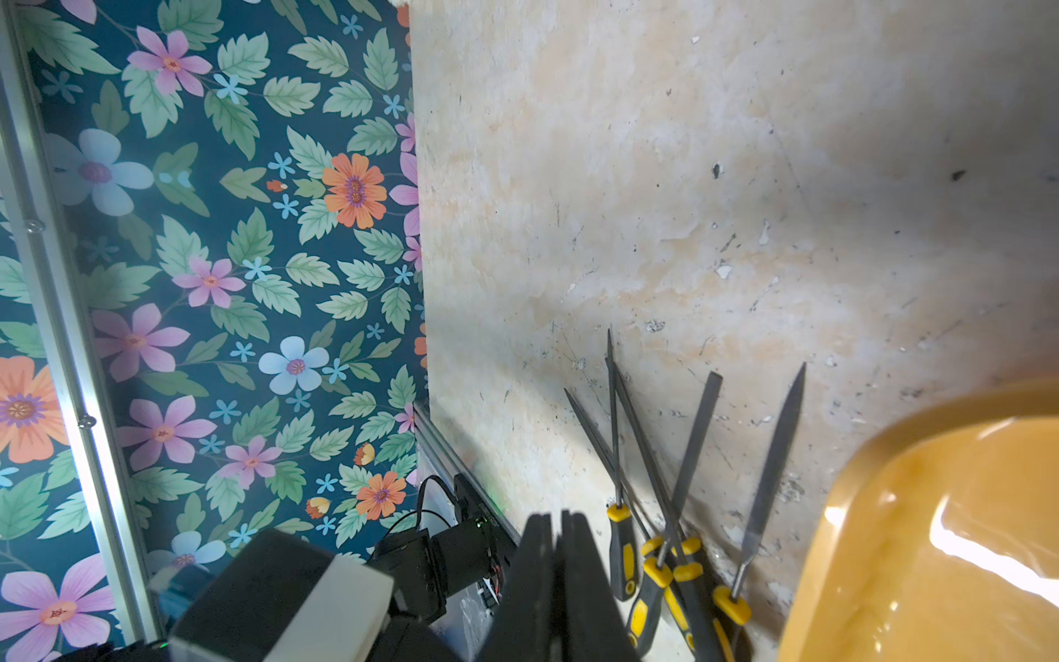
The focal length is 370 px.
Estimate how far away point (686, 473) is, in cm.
21.9
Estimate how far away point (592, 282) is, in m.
0.27
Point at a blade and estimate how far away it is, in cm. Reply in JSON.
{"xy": [792, 407], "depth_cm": 16.9}
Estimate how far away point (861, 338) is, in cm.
14.6
